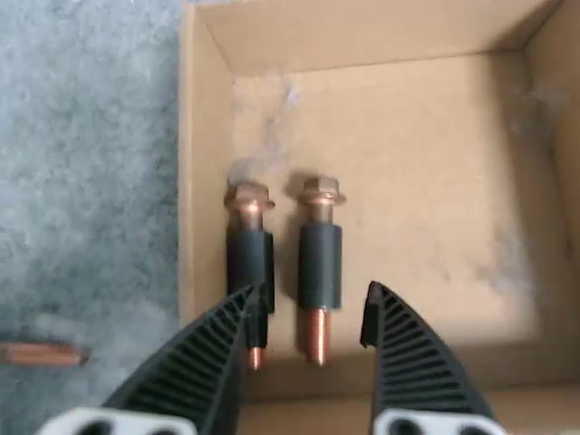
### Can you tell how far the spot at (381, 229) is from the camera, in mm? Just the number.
187

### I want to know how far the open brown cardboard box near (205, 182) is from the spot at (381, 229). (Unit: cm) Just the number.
8.1

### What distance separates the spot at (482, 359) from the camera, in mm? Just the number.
171

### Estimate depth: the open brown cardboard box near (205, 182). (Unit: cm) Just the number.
16.7

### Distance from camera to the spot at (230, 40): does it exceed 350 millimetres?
No.

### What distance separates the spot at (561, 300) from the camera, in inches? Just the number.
6.8

